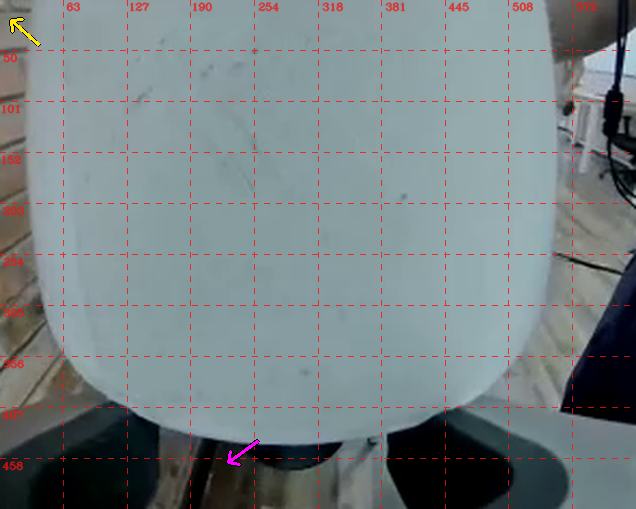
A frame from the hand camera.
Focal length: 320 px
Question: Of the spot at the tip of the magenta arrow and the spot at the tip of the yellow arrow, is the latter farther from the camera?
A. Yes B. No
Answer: B

